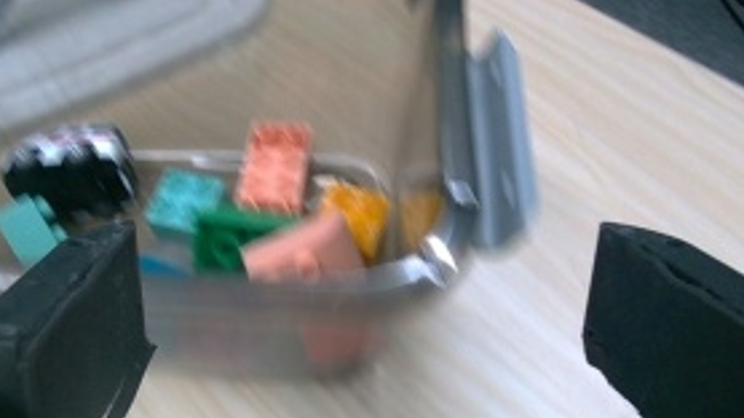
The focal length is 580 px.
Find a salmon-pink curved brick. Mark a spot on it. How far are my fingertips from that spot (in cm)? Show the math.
Where the fingertips would meet: pixel (357, 248), depth ≈ 11.2 cm
Salmon-pink curved brick: pixel (279, 140), depth ≈ 31.1 cm
Forward = object depth − fingertip depth = 31.1 − 11.2 = 19.9 cm
Right of the fingertips ≈ -2.6 cm
Down from the fingertips ≈ -4.6 cm
Straight-line distance = √(forward² + right² + down²) = √(19.9² + (-2.6)² + (-4.6)²) = 20.6 cm
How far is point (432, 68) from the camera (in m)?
0.197
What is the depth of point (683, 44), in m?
1.236
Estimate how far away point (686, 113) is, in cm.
33.8
